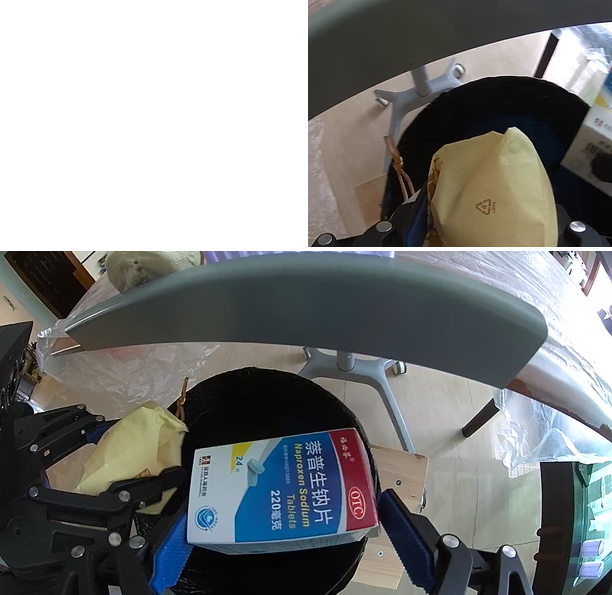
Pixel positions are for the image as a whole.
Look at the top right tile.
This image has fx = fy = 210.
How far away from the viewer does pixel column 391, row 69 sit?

approx. 7.4 cm

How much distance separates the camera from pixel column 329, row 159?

approx. 84.2 cm

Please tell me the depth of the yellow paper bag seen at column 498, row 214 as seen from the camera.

approx. 6.4 cm

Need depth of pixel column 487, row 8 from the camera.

approx. 6.9 cm

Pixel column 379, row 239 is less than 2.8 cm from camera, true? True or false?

false

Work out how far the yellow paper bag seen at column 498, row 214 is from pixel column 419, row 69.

approx. 62.7 cm

